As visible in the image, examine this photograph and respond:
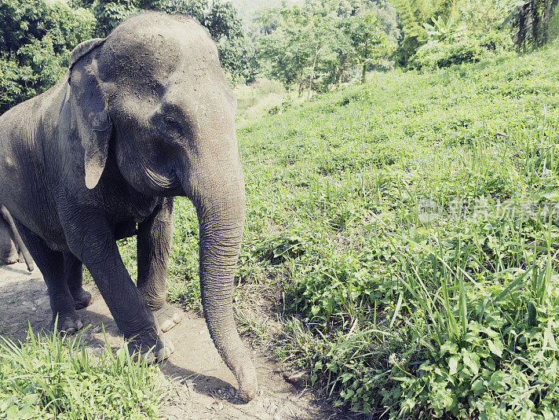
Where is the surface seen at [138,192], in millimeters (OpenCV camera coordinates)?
(-1026, -129, 2797)

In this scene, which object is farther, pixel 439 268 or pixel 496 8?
pixel 496 8

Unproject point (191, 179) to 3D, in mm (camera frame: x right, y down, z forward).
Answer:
(-491, -168, 2137)

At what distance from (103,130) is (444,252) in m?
2.32

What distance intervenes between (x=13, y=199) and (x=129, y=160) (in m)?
1.78

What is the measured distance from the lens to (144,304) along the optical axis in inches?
114

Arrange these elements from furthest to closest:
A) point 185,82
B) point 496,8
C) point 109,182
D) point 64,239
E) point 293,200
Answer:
point 496,8 → point 293,200 → point 64,239 → point 109,182 → point 185,82

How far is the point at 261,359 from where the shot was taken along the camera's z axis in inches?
117

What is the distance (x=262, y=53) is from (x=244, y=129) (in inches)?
380

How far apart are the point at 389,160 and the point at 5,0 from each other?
10.7m

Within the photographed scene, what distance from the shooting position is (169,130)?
2.15 m

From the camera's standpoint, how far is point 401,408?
6.48ft

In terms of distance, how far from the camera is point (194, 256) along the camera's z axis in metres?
4.40

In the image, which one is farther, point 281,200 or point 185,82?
point 281,200

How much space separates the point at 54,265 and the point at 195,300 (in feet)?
4.78

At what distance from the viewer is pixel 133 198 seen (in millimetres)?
2804

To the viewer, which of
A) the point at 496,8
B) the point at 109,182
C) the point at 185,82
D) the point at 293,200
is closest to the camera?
the point at 185,82

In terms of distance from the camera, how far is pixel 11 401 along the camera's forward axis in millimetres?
2039

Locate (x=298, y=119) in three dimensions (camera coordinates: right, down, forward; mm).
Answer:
(501, -2361, 10018)

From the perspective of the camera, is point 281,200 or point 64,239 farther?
point 281,200

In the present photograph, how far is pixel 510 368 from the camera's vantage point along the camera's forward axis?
1.82 m

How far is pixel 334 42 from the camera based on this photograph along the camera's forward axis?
58.0 ft

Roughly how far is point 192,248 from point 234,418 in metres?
2.40
